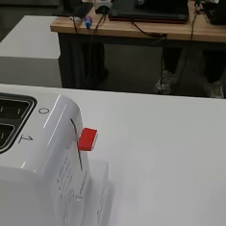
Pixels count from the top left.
**Question:** 0.05 m of clearance, enough for the lever seen at (x=88, y=139)? Return JSON.
**Answer:** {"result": true}

